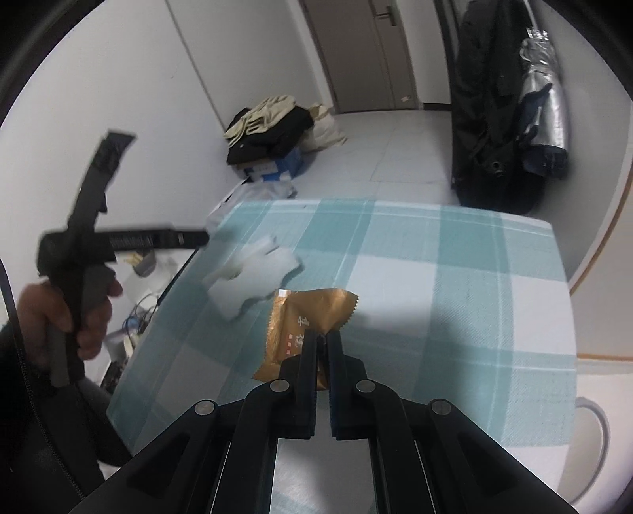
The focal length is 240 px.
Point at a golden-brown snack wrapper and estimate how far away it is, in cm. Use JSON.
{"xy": [305, 316], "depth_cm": 13.3}
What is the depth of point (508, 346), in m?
0.126
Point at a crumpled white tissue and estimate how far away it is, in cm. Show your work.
Position in the image: (253, 277)
Opposite edges: (211, 301), (290, 249)
Size in pixels = √((290 - 211)² + (301 - 249)²) = 95 px
Actual size ≈ 8.6 cm
Depth = focal length · actual size / size in pixels = 240 · 8.6 / 95 = 21.7 cm
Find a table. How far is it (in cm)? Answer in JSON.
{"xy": [454, 277], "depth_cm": 17.4}
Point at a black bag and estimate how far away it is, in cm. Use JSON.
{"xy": [490, 118], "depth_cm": 21.8}
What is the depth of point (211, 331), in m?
0.211
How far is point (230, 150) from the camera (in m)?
1.037
